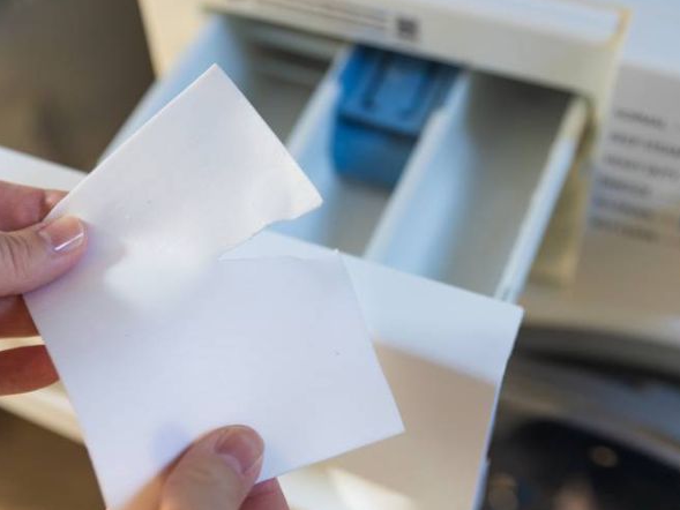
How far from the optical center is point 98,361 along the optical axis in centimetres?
38

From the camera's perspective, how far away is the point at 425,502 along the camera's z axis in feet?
1.51

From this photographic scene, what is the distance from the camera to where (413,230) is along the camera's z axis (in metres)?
0.51

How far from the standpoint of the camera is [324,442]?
0.39 meters

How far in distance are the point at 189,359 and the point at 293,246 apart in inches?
2.4

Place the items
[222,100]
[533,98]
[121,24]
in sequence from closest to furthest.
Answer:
1. [222,100]
2. [533,98]
3. [121,24]

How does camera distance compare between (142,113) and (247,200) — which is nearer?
(247,200)

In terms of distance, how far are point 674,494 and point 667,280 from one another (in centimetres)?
15

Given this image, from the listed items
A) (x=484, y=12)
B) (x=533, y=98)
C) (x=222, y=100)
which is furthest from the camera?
(x=533, y=98)

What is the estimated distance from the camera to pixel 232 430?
379 mm

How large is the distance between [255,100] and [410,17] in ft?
0.43

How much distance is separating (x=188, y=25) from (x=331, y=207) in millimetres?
129

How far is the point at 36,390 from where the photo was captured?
50 cm

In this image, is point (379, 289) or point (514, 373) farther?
point (514, 373)

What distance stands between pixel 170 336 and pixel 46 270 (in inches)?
2.0

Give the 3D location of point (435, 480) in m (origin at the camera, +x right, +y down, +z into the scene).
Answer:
(0.04, 0.10, 0.44)

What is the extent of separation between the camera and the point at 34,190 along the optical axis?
432mm

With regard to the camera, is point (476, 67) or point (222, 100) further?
point (476, 67)

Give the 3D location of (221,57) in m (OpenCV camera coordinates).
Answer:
(-0.06, -0.11, 0.57)

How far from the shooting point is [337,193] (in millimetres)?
552

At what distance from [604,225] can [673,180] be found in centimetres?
5

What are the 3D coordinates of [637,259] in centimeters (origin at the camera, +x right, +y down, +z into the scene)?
(15, 0, 51)

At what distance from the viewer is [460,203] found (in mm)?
530
